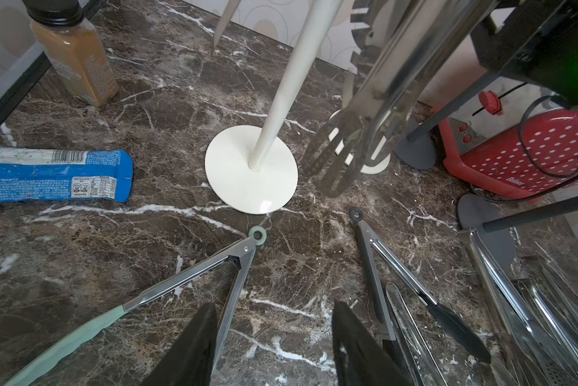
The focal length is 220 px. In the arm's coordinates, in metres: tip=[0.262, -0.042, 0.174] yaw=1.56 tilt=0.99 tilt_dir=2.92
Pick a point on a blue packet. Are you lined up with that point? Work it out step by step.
Blue packet: pixel (51, 177)
Where the gripper would land if it went straight down: (228, 314)
Error right in the image ≈ -0.195 m
Error up in the image ≈ 0.119 m
Image right, in the arm's axes = (cos(yaw), sin(yaw)) = (cos(1.56), sin(1.56)) = (0.011, 1.000)
Image up, in the arm's axes = (-sin(yaw), cos(yaw)) = (-1.000, 0.011)
Move = error right × image right + error up × image up = -0.195 × (0.011, 1.000) + 0.119 × (-1.000, 0.011) = (-0.121, -0.194) m
Goal = tip + move = (0.262, -0.042) + (-0.121, -0.194) = (0.141, -0.236) m
Distance to move = √((-0.121)² + (-0.194)²) = 0.229 m
Lined up (within 0.02 m)? 0.229 ≥ 0.02, so no
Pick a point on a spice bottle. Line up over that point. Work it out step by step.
Spice bottle: pixel (74, 57)
Where the gripper would land if it went straight down: (228, 314)
Error right in the image ≈ -0.190 m
Error up in the image ≈ 0.225 m
Image right, in the arm's axes = (cos(yaw), sin(yaw)) = (cos(1.56), sin(1.56)) = (0.011, 1.000)
Image up, in the arm's axes = (-sin(yaw), cos(yaw)) = (-1.000, 0.011)
Move = error right × image right + error up × image up = -0.190 × (0.011, 1.000) + 0.225 × (-1.000, 0.011) = (-0.227, -0.188) m
Goal = tip + move = (0.262, -0.042) + (-0.227, -0.188) = (0.035, -0.230) m
Distance to move = √((-0.227)² + (-0.188)²) = 0.295 m
Already lined up (within 0.02 m)? 0.295 ≥ 0.02, so no
